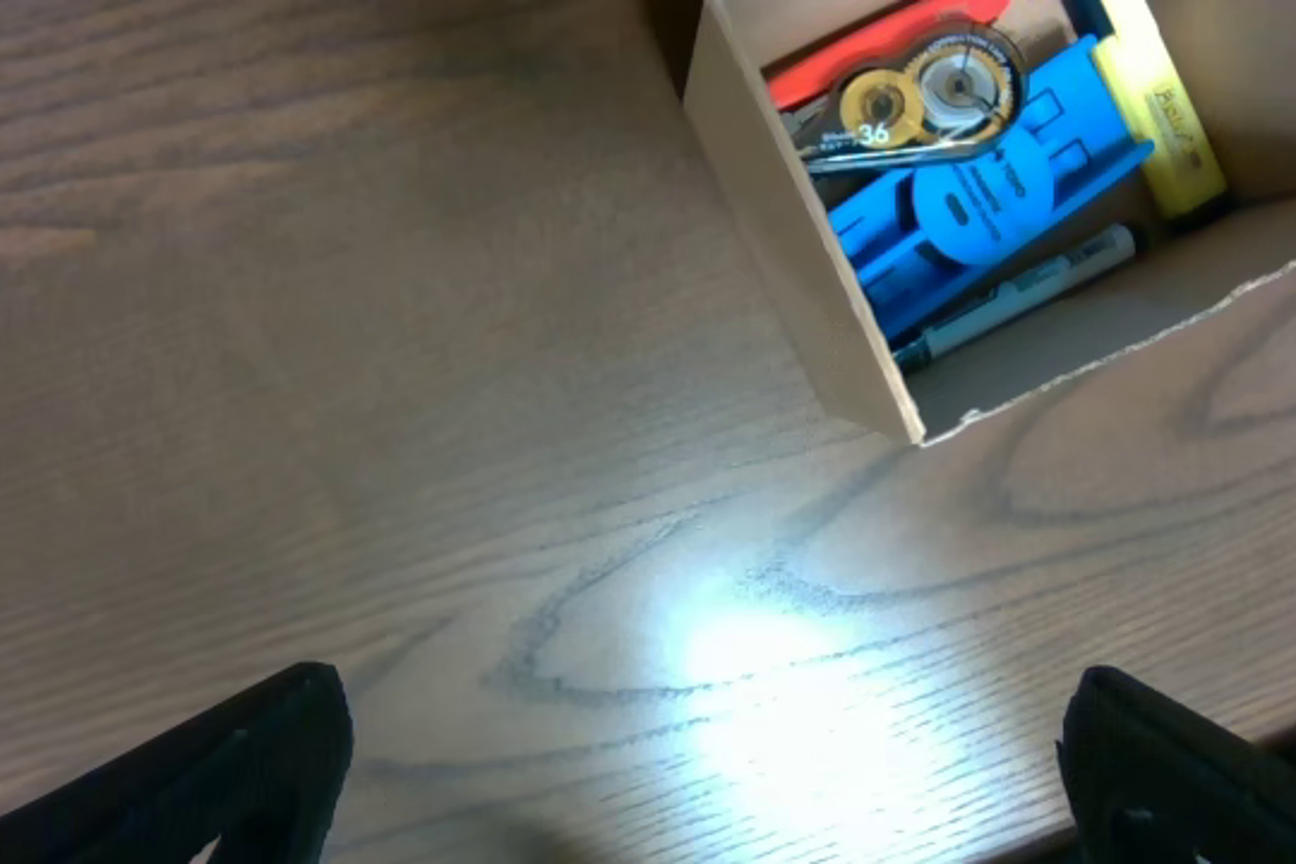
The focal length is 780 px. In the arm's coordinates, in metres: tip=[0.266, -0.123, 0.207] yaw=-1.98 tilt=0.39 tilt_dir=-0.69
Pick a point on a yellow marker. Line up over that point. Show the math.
Yellow marker: pixel (1182, 169)
Going straight down, the gripper lands at: (636, 471)
Gap right in the picture ~ 0.208 m
Gap up in the picture ~ 0.121 m
Picture right, in the arm's axes = (cos(yaw), sin(yaw)) = (cos(-1.98), sin(-1.98)) = (-0.398, -0.917)
Picture up, in the arm's axes = (-sin(yaw), cos(yaw)) = (0.917, -0.398)
Move = gap right * picture right + gap up * picture up = 0.208 * (-0.398, -0.917) + 0.121 * (0.917, -0.398) = (0.028, -0.239) m
Goal = tip + move = (0.266, -0.123) + (0.028, -0.239) = (0.294, -0.362) m
Length of the move = sqrt(0.028**2 + (-0.239)**2) = 0.241 m
Lined up already (within 0.02 m)? 0.241 >= 0.02, so no
